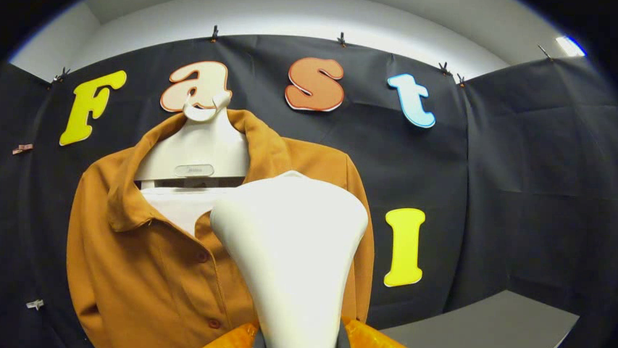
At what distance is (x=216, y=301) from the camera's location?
0.20 meters

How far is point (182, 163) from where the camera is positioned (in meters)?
0.25

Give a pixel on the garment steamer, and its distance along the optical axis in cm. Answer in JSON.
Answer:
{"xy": [291, 286], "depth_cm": 9.9}

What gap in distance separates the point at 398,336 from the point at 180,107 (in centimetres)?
86.5

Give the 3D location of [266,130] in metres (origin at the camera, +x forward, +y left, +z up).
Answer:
(0.275, 0.050, 0.060)

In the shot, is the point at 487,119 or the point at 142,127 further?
the point at 487,119

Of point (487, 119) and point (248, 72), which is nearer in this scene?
point (248, 72)

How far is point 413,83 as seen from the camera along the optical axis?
0.89 meters

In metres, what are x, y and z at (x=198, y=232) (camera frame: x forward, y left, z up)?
(0.216, 0.114, -0.064)

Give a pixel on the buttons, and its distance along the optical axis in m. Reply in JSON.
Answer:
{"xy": [213, 322], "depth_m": 0.194}

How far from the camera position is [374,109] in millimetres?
814

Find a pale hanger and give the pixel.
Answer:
[195,148]

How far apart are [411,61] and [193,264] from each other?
117.7 centimetres

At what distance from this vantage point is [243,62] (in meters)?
0.72

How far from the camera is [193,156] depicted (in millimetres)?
259

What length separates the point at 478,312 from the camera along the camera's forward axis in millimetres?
327

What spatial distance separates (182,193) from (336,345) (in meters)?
0.23

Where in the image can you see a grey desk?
[485, 336]

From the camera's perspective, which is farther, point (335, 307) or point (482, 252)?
point (482, 252)

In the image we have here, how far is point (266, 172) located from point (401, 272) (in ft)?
2.46

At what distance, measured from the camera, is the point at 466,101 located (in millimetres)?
943

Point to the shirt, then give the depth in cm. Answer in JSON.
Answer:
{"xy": [152, 278], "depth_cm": 19.6}
